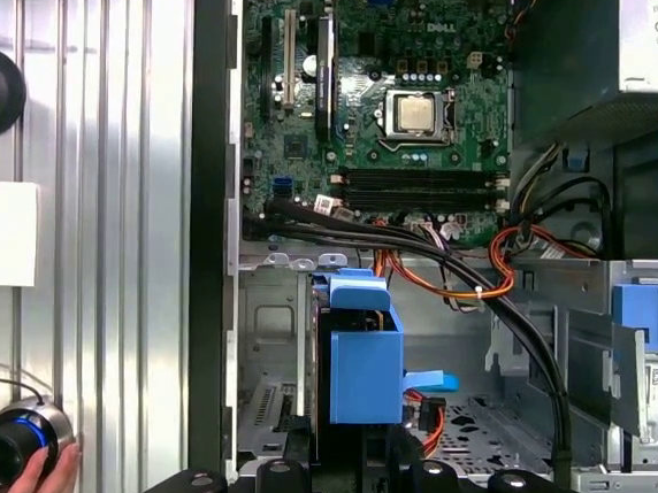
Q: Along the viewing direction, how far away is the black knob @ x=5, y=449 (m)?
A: 0.372
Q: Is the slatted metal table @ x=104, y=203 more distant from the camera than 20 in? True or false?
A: false
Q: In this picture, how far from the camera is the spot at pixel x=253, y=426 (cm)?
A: 31.1
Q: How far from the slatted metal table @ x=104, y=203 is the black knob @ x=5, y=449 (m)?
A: 0.228
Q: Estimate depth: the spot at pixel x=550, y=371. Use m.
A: 0.306
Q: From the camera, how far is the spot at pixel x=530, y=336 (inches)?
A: 12.6
